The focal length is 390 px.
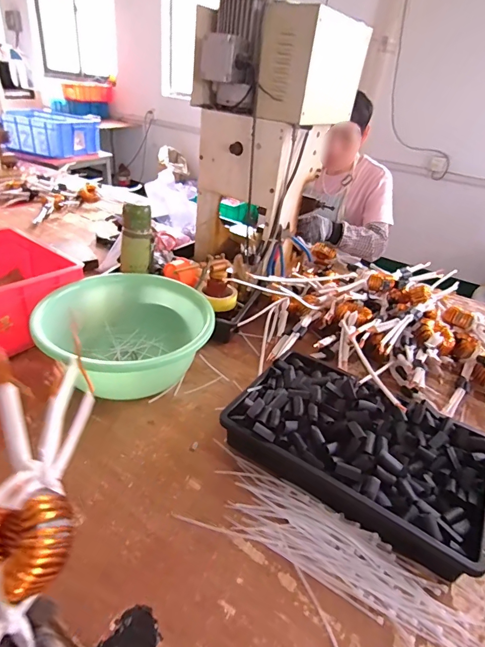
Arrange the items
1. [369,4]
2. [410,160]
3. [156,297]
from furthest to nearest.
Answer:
[410,160], [369,4], [156,297]

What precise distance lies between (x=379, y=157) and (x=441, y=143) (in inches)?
14.19

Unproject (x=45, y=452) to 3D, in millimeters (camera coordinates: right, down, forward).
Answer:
(-158, 103, 305)

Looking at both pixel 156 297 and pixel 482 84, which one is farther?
pixel 482 84

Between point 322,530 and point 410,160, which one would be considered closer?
point 322,530

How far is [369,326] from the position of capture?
0.790 meters

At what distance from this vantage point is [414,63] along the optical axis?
7.147ft

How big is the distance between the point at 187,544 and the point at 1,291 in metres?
0.508

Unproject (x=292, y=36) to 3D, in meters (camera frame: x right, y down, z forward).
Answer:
(0.093, -0.539, 0.726)

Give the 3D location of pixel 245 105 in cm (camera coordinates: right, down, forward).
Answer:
(0.6, -50.0, 88.8)

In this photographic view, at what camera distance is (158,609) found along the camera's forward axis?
1.353ft

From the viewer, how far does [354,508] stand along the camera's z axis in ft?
1.708

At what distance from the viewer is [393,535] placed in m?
0.496

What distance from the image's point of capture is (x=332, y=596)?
448 mm

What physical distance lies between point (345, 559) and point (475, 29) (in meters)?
2.594

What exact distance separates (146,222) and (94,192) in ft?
2.583

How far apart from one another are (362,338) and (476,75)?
7.329 feet

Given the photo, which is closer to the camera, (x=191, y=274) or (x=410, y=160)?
(x=191, y=274)

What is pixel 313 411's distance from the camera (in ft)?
1.914

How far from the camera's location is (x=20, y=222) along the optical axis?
128.1cm

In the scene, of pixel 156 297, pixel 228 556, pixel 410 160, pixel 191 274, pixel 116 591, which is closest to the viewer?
pixel 116 591

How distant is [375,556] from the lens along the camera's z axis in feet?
1.592

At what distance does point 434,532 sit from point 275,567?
0.196 m
